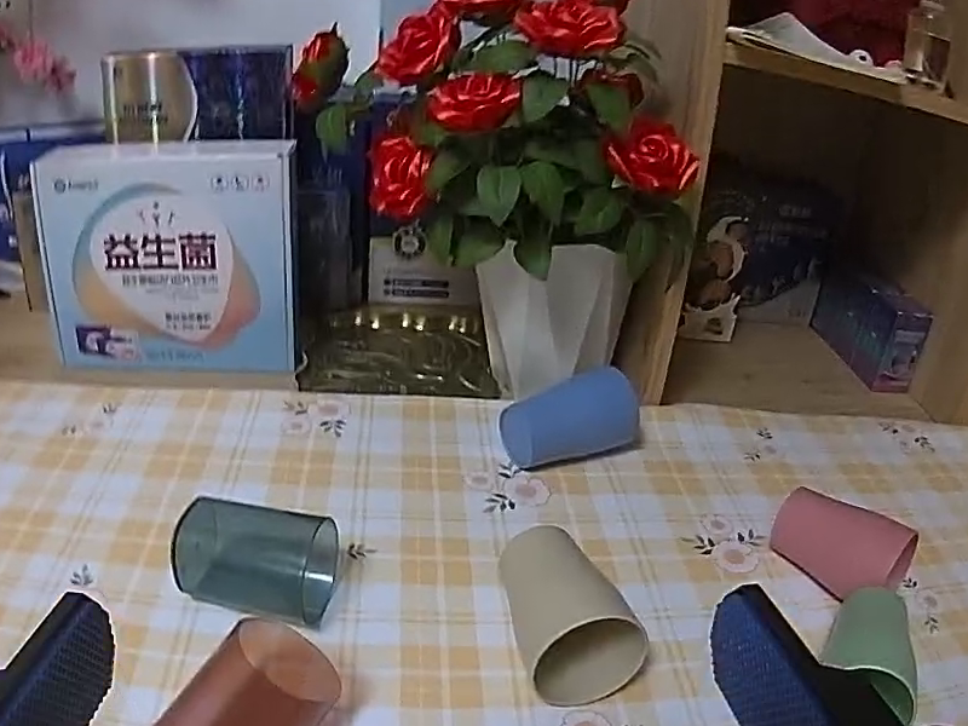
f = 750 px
[INFO] required jaw opening for the greyish-beige cup @ (597,649): 2.5 inches
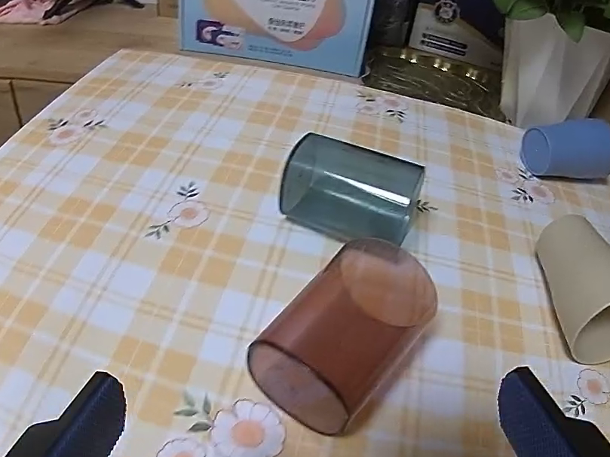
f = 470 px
[INFO] required jaw opening for the teal translucent cup @ (339,190): 2.6 inches
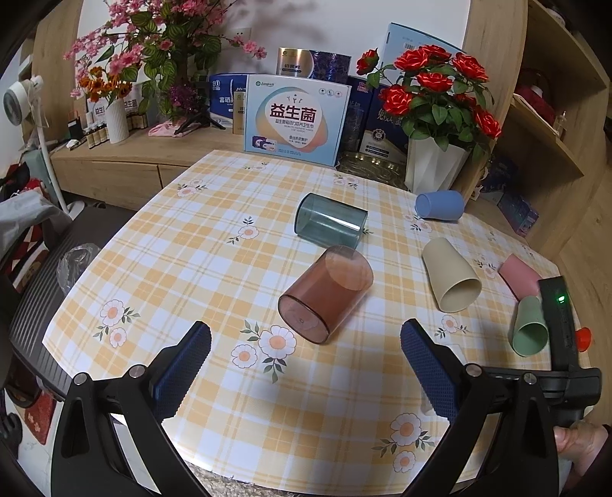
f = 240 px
[INFO] required jaw opening for the brown translucent cup @ (324,296): 2.5 inches
